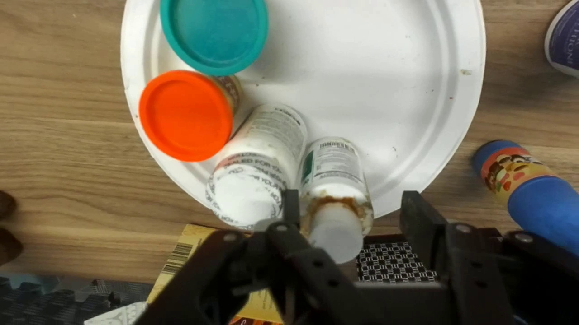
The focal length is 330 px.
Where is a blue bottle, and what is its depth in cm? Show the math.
Position in the image: (539, 197)
Endpoints: (514, 220), (552, 171)
Size in pixels = sqrt((552 - 514)^2 + (220 - 171)^2) = 62 px
Actual size: about 3.4 cm
Depth = focal length * actual size / size in pixels = 330 * 3.4 / 62 = 18.1 cm
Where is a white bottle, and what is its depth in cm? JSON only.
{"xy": [254, 174], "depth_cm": 15.8}
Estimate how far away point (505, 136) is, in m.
0.228
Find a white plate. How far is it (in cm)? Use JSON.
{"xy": [371, 62], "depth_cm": 21.0}
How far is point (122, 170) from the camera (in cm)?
26.6
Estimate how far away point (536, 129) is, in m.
0.224
